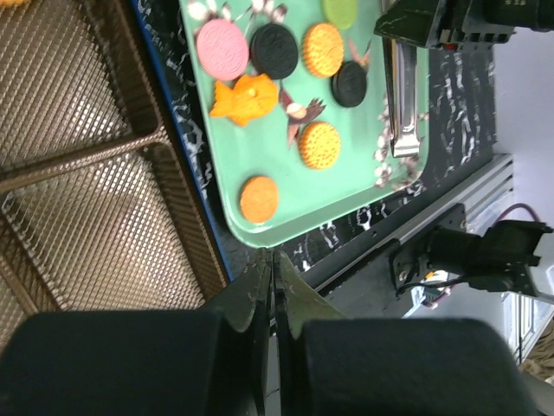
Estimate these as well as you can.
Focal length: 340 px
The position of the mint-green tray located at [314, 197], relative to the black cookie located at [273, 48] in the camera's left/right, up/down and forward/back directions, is 1.7 inches to the right, 4.8 inches down and 2.9 inches forward.
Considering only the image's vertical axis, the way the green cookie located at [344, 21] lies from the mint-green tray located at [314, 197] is up.
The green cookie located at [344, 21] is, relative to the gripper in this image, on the right.
